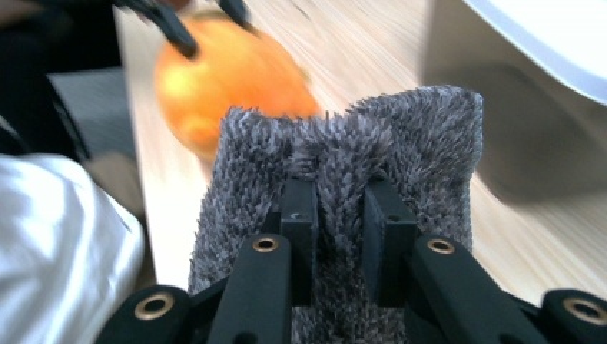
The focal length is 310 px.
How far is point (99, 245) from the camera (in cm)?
31.8
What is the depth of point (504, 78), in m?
0.22
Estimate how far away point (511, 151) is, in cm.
23.8
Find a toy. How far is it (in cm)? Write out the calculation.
Pixel: (229, 70)
Endpoints: (160, 110), (283, 49)
Span in pixels = sqrt((283 - 160)^2 + (110 - 49)^2) = 137 px
Real span: about 10.9 cm
Depth = focal length * real span / span in pixels = 310 * 10.9 / 137 = 24.7 cm
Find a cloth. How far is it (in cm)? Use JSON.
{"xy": [421, 129], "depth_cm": 9.9}
